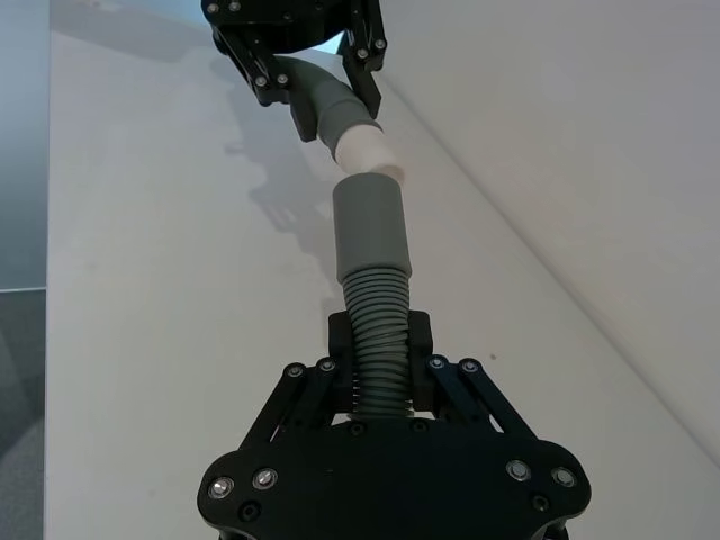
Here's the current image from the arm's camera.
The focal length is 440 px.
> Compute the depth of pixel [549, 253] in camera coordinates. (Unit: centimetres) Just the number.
46.1
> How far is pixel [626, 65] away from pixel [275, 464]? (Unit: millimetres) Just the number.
425
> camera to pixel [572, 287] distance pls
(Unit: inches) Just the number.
17.1
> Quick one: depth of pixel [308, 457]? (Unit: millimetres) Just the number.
108
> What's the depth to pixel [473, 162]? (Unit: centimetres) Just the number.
55.6
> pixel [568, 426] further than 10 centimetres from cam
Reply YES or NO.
YES
